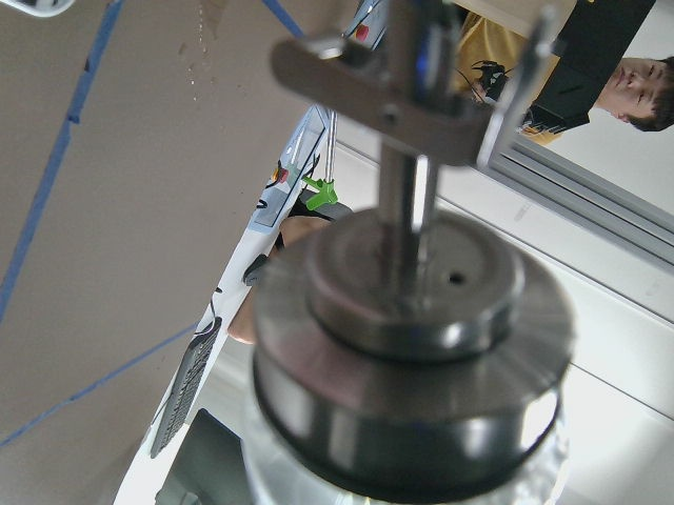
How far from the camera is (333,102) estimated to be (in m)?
0.119

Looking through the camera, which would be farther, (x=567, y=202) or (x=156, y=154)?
(x=567, y=202)

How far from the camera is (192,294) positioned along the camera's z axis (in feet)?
2.041

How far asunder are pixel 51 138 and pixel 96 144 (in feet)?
0.127

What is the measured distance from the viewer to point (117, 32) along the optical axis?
0.877 ft

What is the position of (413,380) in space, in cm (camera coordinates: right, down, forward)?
(1.8, 3.0, 11.4)

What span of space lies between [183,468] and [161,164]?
73.1 cm

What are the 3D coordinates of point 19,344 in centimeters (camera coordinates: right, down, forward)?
(-21.9, 6.4, 33.3)

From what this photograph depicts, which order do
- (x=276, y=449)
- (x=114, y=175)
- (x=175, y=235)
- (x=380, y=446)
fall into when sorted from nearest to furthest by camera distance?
(x=380, y=446), (x=276, y=449), (x=114, y=175), (x=175, y=235)

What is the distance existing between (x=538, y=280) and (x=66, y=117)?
25.5 centimetres

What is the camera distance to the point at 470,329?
114mm

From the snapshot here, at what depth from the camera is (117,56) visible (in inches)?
10.91

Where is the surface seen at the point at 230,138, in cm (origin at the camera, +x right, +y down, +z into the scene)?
(-10.6, -11.1, 47.9)

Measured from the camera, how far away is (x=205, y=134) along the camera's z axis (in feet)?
1.403

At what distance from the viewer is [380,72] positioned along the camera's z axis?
11.4 centimetres

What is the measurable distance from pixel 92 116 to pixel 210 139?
16.1 cm

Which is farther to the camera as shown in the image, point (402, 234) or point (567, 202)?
point (567, 202)

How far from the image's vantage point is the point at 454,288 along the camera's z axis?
0.122m

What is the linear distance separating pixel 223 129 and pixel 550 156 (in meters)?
0.376

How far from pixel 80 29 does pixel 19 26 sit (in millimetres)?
36

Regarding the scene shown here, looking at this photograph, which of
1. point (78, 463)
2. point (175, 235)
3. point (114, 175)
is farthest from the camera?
point (78, 463)

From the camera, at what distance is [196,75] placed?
363mm
